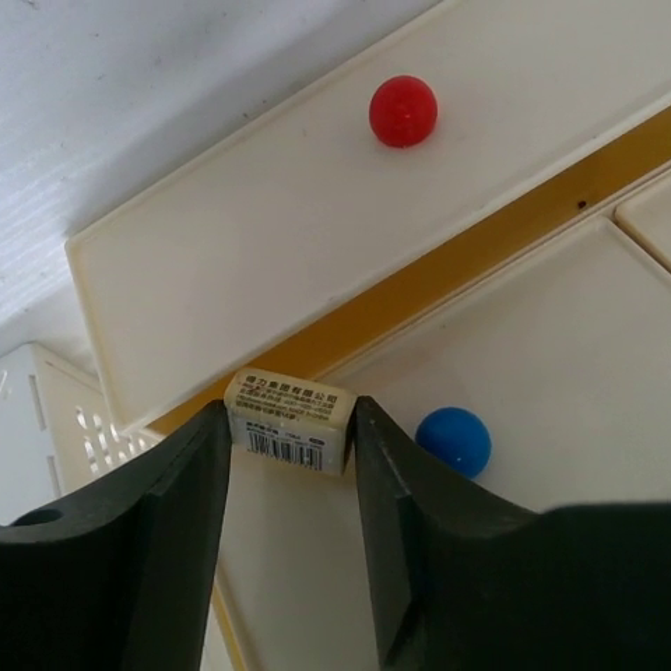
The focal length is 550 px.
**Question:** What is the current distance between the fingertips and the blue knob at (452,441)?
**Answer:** Roughly 0.042 m.

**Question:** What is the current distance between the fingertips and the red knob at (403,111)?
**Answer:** Roughly 0.087 m.

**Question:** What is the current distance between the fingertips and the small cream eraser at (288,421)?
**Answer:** Roughly 0.017 m.

